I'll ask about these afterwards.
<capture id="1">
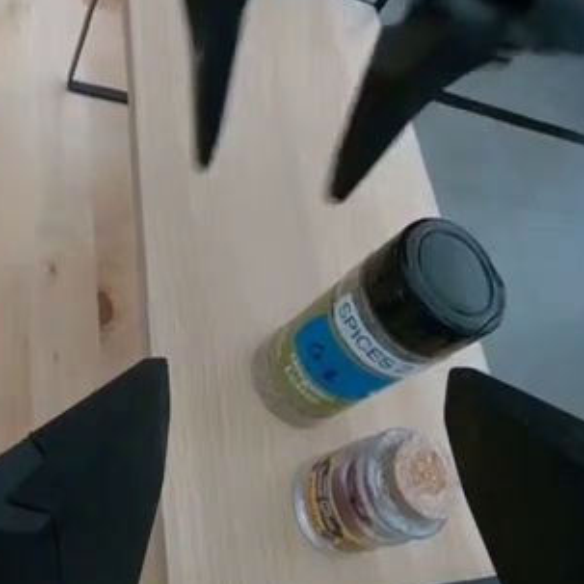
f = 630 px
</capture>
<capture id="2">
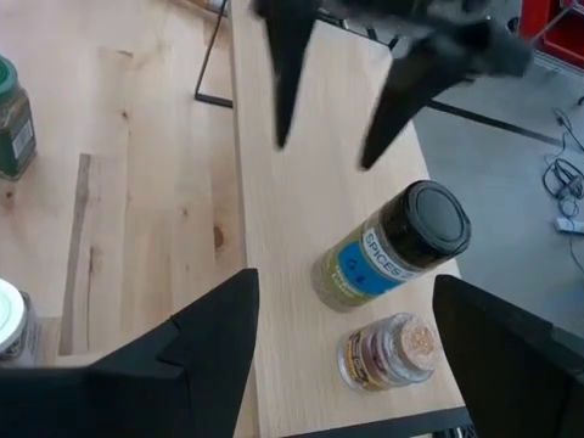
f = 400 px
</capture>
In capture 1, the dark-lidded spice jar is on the right.
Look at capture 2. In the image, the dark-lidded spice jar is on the right.
